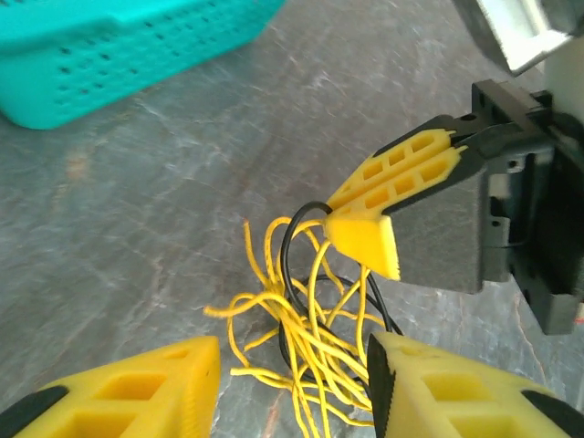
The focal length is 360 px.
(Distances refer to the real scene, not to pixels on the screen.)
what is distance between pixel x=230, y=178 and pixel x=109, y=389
18.1 centimeters

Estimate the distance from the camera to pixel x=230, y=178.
24.0 centimeters

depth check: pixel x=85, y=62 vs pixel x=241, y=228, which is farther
pixel x=241, y=228

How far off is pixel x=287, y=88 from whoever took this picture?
29.4 centimeters

